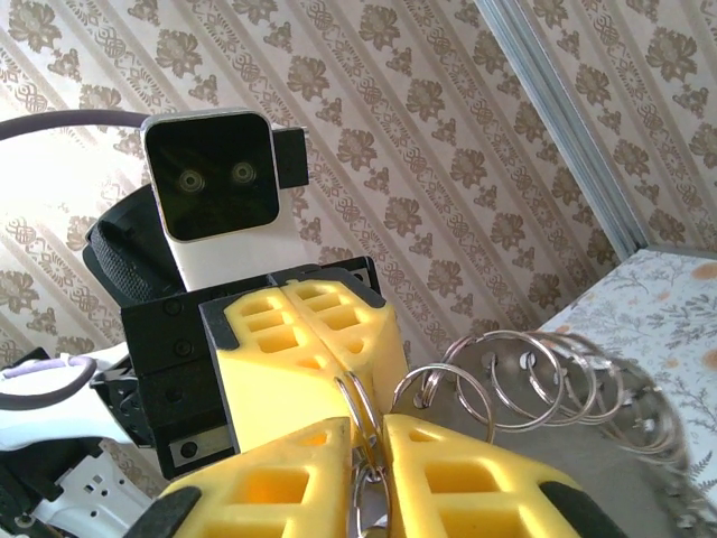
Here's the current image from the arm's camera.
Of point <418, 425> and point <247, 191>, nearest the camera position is point <418, 425>.
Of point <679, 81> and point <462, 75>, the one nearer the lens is point <679, 81>.
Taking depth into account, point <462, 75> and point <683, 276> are 46 centimetres apart.
